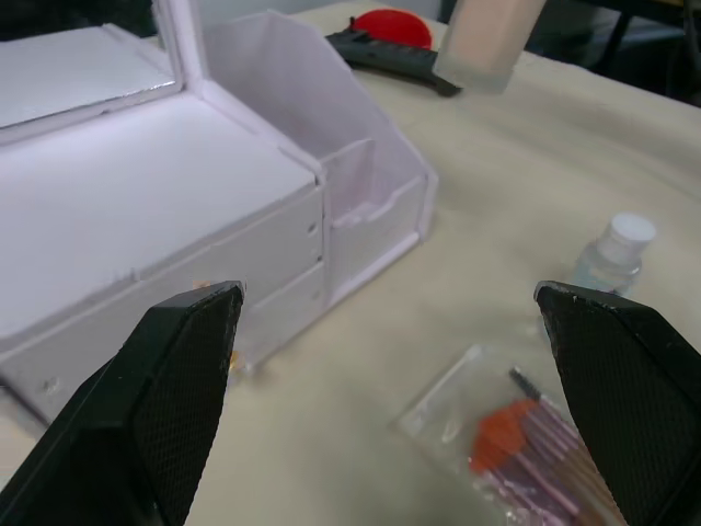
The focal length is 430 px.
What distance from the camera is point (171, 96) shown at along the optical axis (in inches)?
10.59

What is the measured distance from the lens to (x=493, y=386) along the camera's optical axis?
0.274 metres

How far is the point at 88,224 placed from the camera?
189mm

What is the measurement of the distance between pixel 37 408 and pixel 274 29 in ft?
1.040

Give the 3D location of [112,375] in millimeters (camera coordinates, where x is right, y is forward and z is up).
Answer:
(-34, 62, -17)

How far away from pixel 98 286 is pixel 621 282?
270mm

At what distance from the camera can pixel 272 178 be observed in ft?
0.715

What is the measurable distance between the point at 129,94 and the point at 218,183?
9.7 cm

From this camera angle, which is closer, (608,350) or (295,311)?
(608,350)

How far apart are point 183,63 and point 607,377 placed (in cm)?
27.8

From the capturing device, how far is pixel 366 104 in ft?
1.075

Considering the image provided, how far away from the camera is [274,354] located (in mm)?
283

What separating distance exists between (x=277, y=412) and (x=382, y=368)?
7.2 cm

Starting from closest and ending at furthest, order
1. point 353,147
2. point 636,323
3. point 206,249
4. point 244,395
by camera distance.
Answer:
point 636,323
point 206,249
point 244,395
point 353,147

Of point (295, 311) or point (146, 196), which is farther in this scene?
point (295, 311)

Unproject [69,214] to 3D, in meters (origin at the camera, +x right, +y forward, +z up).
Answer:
(-0.127, 0.193, 0.020)

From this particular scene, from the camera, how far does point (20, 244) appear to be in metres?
0.178

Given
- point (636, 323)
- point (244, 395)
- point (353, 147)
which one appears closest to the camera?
point (636, 323)

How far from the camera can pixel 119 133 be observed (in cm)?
24.2

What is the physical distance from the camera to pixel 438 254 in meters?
0.361

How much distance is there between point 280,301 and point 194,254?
75 mm

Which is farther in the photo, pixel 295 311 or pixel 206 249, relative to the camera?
pixel 295 311

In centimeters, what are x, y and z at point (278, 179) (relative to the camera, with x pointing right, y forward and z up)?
(-3.6, 21.7, 4.0)
